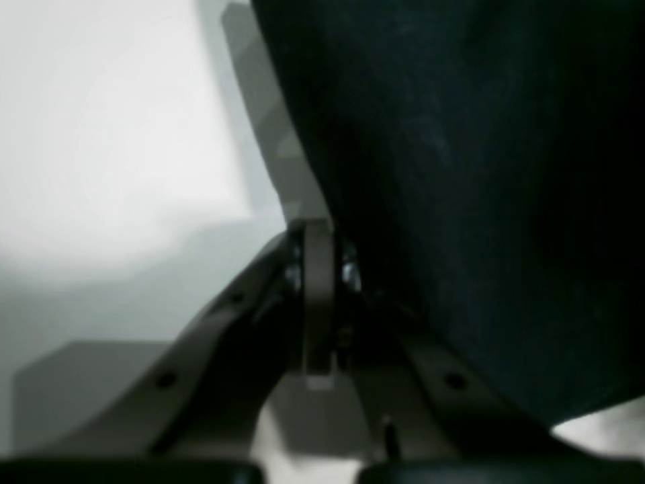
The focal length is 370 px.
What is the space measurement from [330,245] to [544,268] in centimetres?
9.2

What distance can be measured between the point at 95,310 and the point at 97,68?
0.074 meters

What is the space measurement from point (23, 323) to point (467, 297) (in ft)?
0.458

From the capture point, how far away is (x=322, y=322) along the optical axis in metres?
0.096

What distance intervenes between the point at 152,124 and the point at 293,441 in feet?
0.358

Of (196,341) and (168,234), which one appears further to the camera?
(168,234)

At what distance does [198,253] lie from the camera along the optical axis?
113mm

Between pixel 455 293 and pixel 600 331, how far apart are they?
6.7 cm

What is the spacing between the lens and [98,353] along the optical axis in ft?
0.350

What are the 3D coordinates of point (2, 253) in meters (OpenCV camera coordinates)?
(-0.095, 0.003, 0.104)

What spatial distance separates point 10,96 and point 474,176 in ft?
0.489

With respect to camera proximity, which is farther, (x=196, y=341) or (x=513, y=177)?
(x=513, y=177)

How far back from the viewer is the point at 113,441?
49mm

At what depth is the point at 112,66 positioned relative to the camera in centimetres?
11.2

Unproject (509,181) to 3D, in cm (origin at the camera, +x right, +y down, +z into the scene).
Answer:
(6.7, -2.2, 13.3)

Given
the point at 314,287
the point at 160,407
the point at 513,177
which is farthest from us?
the point at 513,177

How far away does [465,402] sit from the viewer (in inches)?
2.32

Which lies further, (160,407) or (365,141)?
(365,141)

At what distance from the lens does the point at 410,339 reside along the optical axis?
2.94 inches

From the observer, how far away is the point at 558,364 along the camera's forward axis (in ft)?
0.437

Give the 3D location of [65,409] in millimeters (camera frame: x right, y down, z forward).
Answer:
(-76, 50, 105)

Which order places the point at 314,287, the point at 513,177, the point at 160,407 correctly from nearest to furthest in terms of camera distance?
1. the point at 160,407
2. the point at 314,287
3. the point at 513,177

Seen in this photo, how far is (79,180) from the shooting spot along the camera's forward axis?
0.109 metres
